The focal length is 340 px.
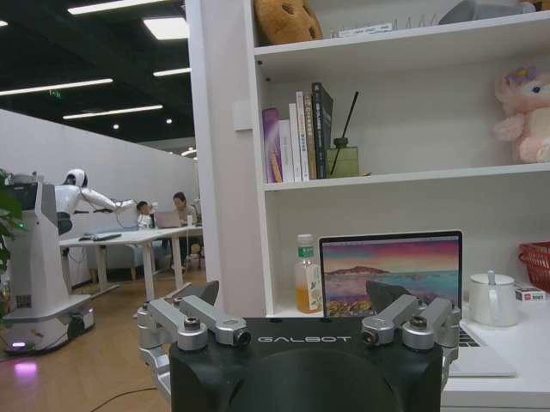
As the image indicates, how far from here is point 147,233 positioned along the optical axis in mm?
3817

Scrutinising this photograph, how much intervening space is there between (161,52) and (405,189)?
5.779 m

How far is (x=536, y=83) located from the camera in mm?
889

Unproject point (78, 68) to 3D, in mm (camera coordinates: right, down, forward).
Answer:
(-3552, -2567, 6021)

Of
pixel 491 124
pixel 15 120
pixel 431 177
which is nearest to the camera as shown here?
pixel 431 177

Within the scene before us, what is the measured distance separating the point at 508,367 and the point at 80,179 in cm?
334.7

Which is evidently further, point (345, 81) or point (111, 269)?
point (111, 269)

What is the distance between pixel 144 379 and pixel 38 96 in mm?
6564

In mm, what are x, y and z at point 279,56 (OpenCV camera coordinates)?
(8, -400, 871)

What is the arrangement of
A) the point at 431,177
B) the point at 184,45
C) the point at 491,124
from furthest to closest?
1. the point at 184,45
2. the point at 491,124
3. the point at 431,177

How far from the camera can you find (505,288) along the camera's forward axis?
70.8 cm

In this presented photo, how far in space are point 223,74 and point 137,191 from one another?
16.030 ft

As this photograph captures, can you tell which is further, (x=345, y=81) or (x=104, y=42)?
(x=104, y=42)

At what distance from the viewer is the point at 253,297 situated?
114.9 cm

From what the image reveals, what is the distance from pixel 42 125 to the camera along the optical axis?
395.6 cm

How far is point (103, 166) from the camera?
487.7 cm

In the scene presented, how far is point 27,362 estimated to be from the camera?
7.791 feet

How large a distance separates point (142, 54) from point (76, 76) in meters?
1.363

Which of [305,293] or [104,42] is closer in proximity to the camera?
[305,293]

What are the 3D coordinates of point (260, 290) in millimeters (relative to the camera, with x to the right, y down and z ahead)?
(-53, 269, 1142)

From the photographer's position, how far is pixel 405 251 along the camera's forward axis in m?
0.720

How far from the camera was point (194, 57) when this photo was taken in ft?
3.660

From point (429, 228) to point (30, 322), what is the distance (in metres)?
2.772
